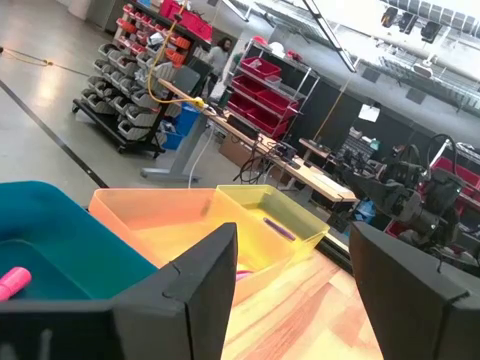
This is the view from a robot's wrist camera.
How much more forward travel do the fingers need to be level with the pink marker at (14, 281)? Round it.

12cm

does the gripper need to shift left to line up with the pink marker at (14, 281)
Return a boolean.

true

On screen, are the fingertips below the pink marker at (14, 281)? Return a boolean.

false

